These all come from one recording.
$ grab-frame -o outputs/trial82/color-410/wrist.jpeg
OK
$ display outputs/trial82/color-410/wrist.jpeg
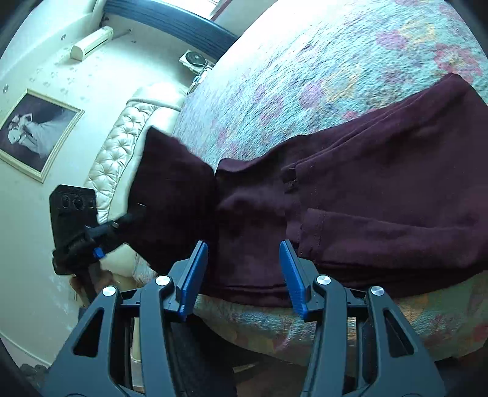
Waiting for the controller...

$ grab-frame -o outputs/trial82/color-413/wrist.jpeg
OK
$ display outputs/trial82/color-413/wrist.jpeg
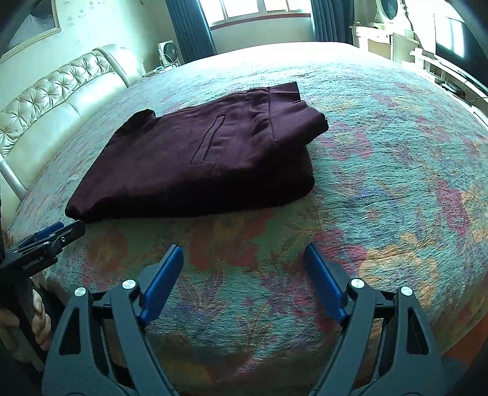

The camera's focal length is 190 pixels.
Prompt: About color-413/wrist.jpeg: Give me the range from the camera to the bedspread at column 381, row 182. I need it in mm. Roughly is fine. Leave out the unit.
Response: 137

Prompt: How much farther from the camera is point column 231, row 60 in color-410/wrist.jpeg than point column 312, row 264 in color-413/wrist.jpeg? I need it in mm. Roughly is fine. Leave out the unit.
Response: 799

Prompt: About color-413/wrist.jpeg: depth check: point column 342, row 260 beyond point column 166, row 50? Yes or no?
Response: no

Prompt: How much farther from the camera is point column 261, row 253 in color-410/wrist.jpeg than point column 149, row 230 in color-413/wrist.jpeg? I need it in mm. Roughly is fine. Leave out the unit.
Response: 77

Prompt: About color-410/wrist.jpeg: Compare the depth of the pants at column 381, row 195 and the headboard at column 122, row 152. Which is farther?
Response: headboard

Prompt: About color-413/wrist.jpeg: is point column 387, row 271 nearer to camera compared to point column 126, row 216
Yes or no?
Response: yes

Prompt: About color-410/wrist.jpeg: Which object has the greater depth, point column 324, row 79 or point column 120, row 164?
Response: point column 120, row 164

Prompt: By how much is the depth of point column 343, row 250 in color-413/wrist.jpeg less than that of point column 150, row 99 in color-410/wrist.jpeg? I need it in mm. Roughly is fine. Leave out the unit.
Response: 1359

